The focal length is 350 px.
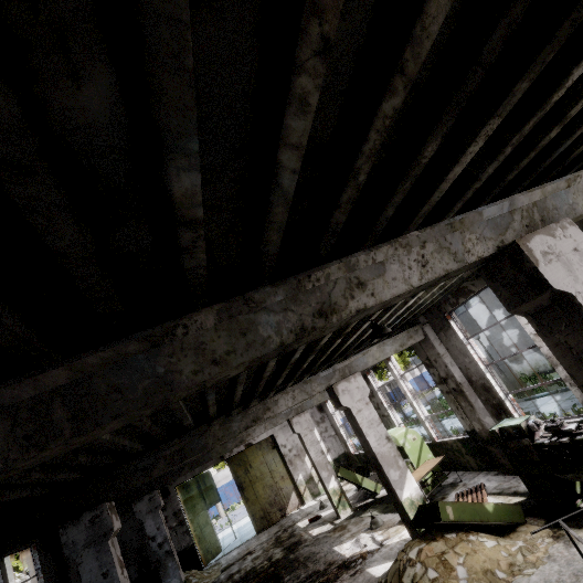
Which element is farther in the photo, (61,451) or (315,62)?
(61,451)

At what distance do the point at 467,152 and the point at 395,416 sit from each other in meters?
12.6

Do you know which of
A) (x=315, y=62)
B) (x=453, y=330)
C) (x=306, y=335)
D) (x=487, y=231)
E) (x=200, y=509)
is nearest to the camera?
(x=315, y=62)

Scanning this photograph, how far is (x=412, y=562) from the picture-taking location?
19.4 feet

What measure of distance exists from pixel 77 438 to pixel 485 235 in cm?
357

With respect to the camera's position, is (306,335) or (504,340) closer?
(306,335)

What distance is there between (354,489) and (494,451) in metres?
8.56

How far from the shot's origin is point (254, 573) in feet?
37.9

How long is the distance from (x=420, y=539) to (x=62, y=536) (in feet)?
21.4

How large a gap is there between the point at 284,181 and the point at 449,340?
869 cm

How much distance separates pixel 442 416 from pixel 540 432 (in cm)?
1651

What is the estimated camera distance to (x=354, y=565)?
27.0 feet

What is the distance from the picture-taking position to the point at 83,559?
243 inches

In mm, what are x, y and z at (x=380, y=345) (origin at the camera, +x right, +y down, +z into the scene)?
(2333, 1419, 9136)

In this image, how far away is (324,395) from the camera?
14409 millimetres

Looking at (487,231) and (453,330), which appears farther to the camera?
(453,330)

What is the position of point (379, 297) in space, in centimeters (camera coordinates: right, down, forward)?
(71, 5, 282)

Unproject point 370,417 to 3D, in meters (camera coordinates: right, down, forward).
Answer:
(1.89, 3.03, 8.24)

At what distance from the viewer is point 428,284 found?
3.11 m

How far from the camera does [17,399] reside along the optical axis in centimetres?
195

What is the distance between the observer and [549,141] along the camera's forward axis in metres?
3.43

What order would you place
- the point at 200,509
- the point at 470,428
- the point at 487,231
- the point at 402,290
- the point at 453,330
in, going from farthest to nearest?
the point at 200,509
the point at 470,428
the point at 453,330
the point at 487,231
the point at 402,290

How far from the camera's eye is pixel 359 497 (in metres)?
13.7
